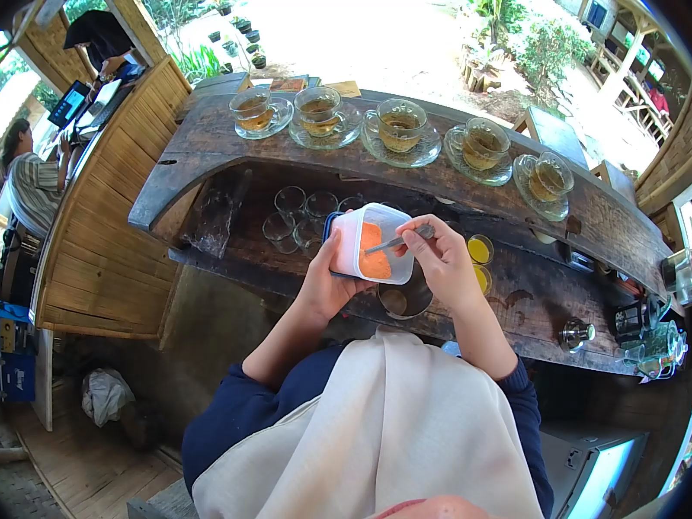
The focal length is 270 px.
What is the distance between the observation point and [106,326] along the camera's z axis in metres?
0.793

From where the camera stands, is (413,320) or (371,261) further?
(413,320)

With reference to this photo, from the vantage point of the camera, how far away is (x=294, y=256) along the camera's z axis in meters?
0.529

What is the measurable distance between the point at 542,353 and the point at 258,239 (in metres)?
0.686

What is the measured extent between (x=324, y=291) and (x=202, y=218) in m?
0.367

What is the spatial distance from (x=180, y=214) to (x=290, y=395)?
477mm

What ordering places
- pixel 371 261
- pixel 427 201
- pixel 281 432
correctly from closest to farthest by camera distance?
pixel 281 432 → pixel 371 261 → pixel 427 201

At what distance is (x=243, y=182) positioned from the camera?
568mm

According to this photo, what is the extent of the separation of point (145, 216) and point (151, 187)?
0.072 metres

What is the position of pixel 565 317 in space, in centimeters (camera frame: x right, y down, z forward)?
(53.4, 13.2, 46.4)

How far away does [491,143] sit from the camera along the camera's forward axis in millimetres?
397

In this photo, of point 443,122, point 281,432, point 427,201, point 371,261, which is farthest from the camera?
point 427,201

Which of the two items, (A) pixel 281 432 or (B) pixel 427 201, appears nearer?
(A) pixel 281 432

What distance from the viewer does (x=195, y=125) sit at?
0.490 metres

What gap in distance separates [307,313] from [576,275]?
0.673 metres

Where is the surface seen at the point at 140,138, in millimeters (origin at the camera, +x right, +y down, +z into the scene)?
(-909, -561, 833)

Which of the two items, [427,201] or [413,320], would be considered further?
[427,201]

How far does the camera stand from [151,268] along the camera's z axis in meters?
1.084

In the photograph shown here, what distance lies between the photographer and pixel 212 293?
1.369 m

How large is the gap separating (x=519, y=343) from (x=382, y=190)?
463 millimetres

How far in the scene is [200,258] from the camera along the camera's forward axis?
20.73 inches

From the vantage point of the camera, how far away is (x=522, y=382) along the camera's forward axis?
282mm

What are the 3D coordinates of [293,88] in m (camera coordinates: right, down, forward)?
(-0.141, -0.489, 0.629)
